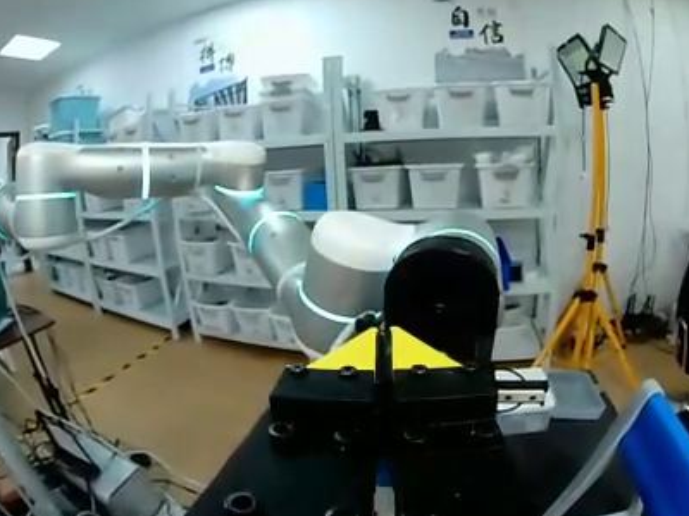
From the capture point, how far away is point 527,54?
72.09 inches

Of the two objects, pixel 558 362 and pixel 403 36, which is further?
pixel 403 36

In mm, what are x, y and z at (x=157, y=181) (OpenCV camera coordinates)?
(-333, -121, 571)

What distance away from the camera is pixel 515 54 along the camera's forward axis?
6.084ft

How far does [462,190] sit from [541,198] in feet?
1.800

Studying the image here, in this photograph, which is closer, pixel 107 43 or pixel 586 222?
pixel 586 222

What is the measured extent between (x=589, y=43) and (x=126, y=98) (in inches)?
156.54

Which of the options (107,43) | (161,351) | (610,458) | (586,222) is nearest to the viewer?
(610,458)

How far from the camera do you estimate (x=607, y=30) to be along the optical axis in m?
1.014

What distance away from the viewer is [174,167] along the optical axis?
1.906 ft

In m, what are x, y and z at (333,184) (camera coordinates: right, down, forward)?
(-0.062, -0.386, 1.903)

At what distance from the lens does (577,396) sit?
21.78 inches

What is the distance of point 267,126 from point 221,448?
5.757 ft

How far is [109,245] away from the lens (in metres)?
2.645

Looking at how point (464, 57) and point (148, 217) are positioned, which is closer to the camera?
point (464, 57)

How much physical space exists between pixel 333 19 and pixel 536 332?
8.157ft

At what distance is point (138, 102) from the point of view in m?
2.805

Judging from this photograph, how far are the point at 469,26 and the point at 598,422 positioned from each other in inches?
90.85

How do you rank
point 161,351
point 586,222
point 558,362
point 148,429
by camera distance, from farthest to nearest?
point 161,351 → point 586,222 → point 558,362 → point 148,429

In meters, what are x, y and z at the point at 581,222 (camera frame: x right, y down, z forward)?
(1.533, -0.182, 2.001)

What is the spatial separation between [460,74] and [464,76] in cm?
2.5

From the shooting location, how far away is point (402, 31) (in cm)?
202.8

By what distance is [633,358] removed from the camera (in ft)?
5.529
